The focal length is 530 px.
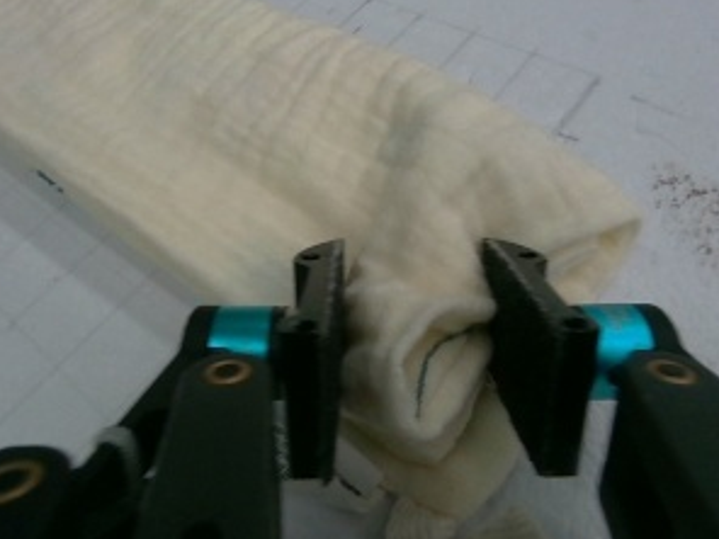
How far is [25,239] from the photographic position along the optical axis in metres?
0.139

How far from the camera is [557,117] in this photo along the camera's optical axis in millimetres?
138

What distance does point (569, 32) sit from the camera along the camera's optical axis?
155mm

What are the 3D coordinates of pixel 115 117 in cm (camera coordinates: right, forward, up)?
(-6.7, 14.4, 4.2)

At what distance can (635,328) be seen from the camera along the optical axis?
0.074 m

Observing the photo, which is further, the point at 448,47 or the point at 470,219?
the point at 448,47

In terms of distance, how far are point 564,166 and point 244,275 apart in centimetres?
6.7

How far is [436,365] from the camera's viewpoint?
8.9 centimetres

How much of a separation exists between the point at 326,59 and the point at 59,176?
0.248ft

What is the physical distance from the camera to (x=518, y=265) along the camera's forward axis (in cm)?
8.5

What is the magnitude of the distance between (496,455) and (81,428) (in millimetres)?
84

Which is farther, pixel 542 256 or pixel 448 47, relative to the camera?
pixel 448 47

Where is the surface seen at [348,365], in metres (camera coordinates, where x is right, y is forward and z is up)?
(-0.002, 0.088, -0.016)

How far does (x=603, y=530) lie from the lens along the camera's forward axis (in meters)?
0.090

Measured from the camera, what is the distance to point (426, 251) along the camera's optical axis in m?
0.097

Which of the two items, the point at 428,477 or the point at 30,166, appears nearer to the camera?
the point at 428,477

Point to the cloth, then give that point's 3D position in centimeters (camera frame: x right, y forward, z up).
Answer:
[212, 110], at (-3.9, 13.8, 4.2)

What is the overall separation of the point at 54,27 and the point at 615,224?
7.04 inches
